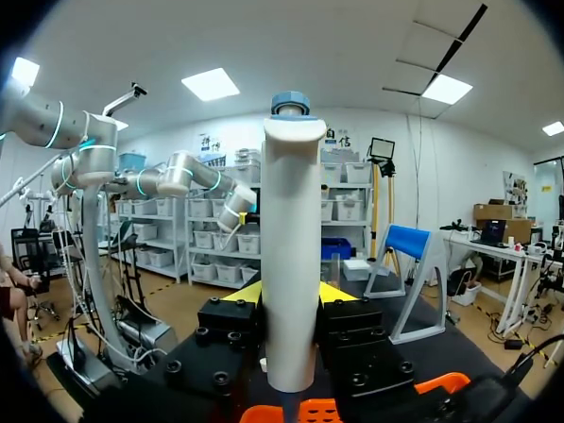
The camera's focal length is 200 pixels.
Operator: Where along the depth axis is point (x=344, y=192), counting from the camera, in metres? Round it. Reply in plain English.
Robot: From the lens, point (x=344, y=192) is about 2.4 m away.
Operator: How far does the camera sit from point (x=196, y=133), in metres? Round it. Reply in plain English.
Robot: Point (x=196, y=133) lies at roughly 3.1 m from the camera.
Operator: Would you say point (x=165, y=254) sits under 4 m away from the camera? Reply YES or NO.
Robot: YES
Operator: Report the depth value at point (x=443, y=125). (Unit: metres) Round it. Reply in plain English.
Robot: The distance between the camera and point (x=443, y=125) comes out to 2.3 m.
